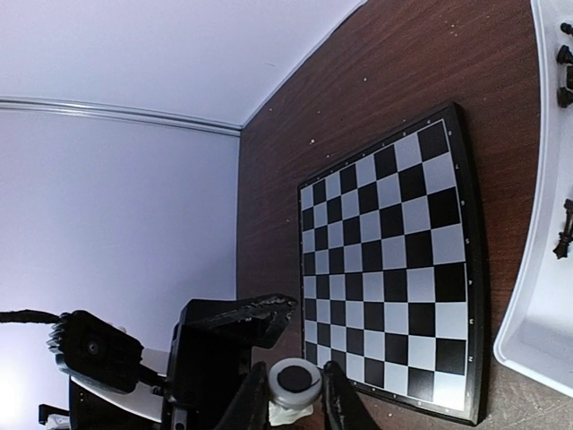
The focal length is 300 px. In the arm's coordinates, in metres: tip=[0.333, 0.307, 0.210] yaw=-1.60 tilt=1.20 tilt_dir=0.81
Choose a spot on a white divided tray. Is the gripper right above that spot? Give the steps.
White divided tray: pixel (534, 342)
Spot straight below the gripper: (501, 318)
Error right in the image ≈ 0.012 m
Error up in the image ≈ -0.026 m
Image right, in the arm's axes = (cos(yaw), sin(yaw)) = (cos(-1.60), sin(-1.60)) = (-0.029, -1.000)
Image up, in the arm's axes = (-sin(yaw), cos(yaw)) = (1.000, -0.029)
Move = error right × image right + error up × image up = 0.012 × (-0.029, -1.000) + (-0.026) × (1.000, -0.029) = (-0.026, -0.011) m
Target = tip + move = (0.333, 0.307) + (-0.026, -0.011) = (0.307, 0.296) m
Distance to move = √((-0.026)² + (-0.011)²) = 0.028 m
Lined up (within 0.02 m)? 0.028 ≥ 0.02, so no
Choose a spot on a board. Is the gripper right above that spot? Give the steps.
Board: pixel (395, 270)
Spot straight below the gripper: (501, 318)
Error right in the image ≈ -0.120 m
Error up in the image ≈ 0.046 m
Image right, in the arm's axes = (cos(yaw), sin(yaw)) = (cos(-1.60), sin(-1.60)) = (-0.029, -1.000)
Image up, in the arm's axes = (-sin(yaw), cos(yaw)) = (1.000, -0.029)
Move = error right × image right + error up × image up = -0.120 × (-0.029, -1.000) + 0.046 × (1.000, -0.029) = (0.049, 0.119) m
Target = tip + move = (0.333, 0.307) + (0.049, 0.119) = (0.382, 0.426) m
Distance to move = √(0.049² + 0.119²) = 0.129 m
Lined up (within 0.02 m)? 0.129 ≥ 0.02, so no
